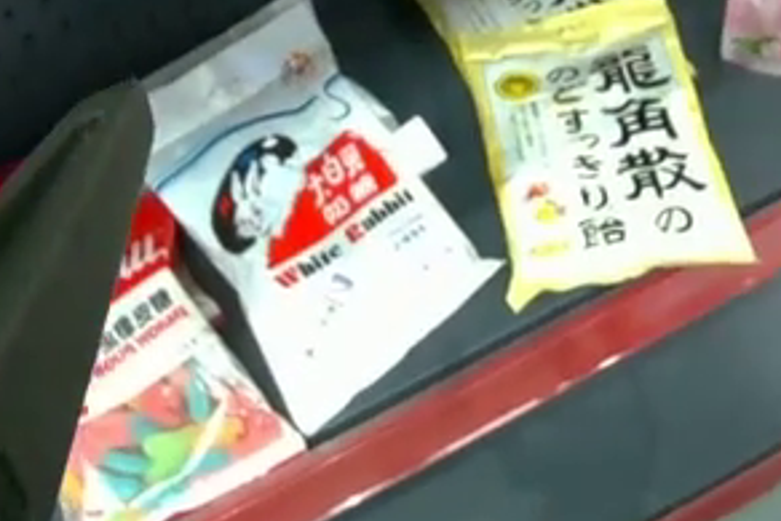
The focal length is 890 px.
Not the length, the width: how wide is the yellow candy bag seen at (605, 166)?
4.9 inches
